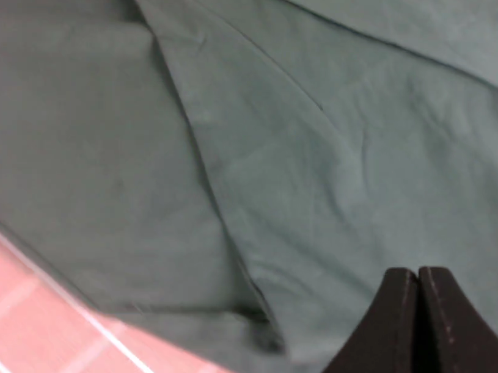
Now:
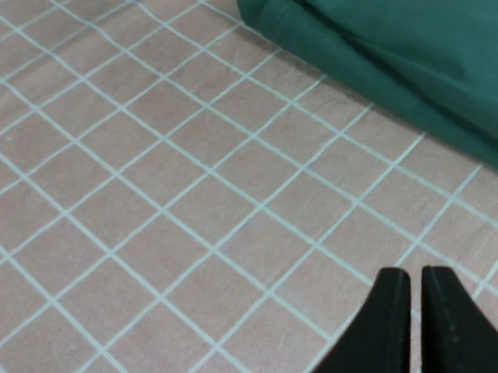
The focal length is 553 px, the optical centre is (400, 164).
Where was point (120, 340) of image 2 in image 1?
out of view
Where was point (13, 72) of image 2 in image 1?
out of view
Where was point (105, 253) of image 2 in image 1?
out of view
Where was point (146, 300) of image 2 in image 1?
out of view
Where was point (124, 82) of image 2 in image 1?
out of view
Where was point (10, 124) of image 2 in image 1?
out of view
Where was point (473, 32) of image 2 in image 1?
out of view
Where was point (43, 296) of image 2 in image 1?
out of view
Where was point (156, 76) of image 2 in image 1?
out of view
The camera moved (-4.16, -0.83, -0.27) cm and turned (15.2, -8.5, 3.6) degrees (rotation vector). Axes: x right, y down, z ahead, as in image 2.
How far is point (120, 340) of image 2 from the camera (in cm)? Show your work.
Match in image 1: out of view, so can't triangulate
Depth ≈ 31.6 cm
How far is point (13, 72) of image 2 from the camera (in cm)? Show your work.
Match in image 1: out of view, so can't triangulate
Depth ≈ 46.2 cm
